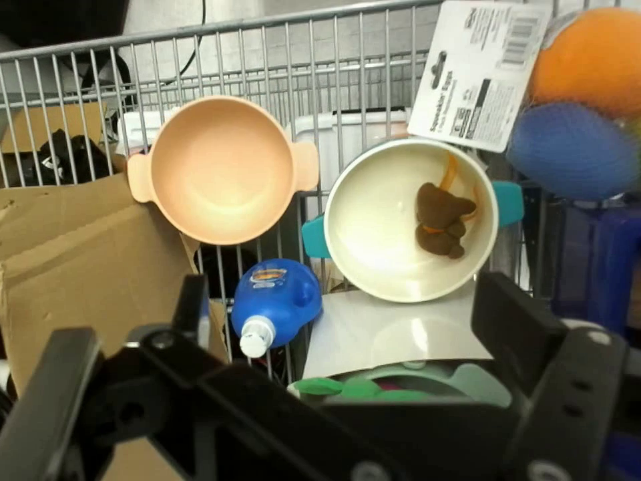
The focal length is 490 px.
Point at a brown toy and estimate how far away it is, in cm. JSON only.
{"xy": [445, 211], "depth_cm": 38.9}
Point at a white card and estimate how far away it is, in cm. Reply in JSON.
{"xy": [489, 32], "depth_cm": 35.6}
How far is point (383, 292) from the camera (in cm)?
39.6
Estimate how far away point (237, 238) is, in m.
0.411
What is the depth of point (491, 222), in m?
0.367
